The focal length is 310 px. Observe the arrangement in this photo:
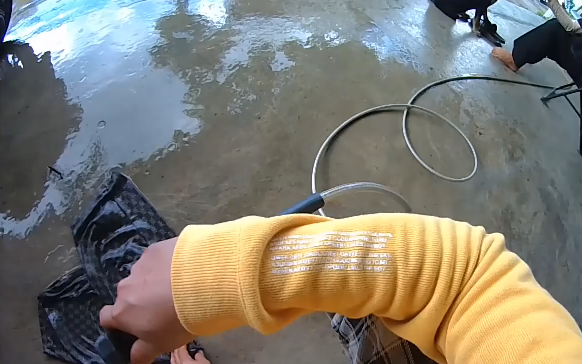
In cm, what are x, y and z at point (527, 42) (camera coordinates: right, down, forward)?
(134.6, -89.6, 128.8)

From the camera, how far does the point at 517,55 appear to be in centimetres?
136.5

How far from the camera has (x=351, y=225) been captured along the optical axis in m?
0.203

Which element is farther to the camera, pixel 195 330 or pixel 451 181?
pixel 451 181

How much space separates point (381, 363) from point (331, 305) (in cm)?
16.6

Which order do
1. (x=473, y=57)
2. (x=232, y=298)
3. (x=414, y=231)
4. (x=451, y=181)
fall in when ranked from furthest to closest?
(x=473, y=57) → (x=451, y=181) → (x=414, y=231) → (x=232, y=298)

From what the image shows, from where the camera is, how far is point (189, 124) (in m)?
0.872

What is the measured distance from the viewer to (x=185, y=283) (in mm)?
173

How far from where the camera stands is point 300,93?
3.229 ft

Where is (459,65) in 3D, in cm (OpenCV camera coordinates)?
(81.6, -61.6, 130.0)

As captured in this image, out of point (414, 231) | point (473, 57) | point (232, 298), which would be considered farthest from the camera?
point (473, 57)

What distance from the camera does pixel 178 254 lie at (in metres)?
0.183

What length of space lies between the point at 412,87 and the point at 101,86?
3.855 ft

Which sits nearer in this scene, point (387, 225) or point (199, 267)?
point (199, 267)

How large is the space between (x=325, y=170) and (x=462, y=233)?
67.6 centimetres

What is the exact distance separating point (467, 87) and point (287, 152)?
0.962m

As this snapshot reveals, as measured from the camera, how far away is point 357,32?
1.238m

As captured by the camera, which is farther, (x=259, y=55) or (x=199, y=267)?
(x=259, y=55)

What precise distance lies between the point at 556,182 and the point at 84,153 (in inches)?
74.60

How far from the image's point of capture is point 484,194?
36.19 inches

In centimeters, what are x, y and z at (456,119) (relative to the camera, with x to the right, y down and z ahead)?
(64.3, -26.4, 107.5)

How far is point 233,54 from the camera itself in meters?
1.042

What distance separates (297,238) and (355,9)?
1.486 meters
